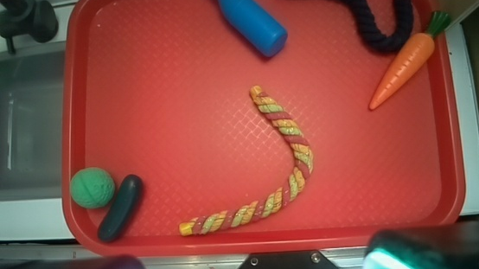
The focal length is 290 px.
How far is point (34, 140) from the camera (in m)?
0.313
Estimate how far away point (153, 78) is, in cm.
30.8
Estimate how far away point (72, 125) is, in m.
0.290
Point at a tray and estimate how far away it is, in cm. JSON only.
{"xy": [160, 73], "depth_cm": 30.9}
